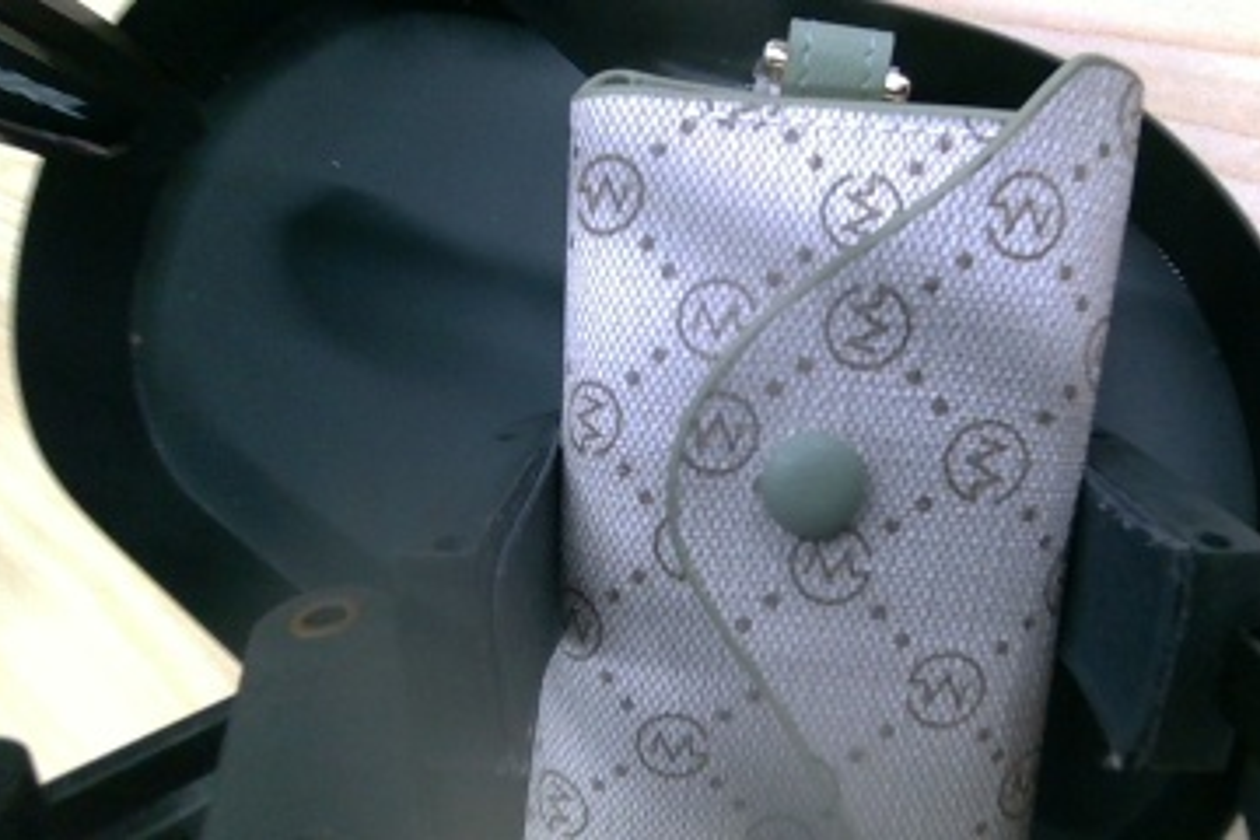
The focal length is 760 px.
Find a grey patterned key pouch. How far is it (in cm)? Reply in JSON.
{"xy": [845, 253], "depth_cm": 7.2}
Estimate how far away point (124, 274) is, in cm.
22.0
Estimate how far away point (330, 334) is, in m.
0.191
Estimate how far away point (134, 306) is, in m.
0.220
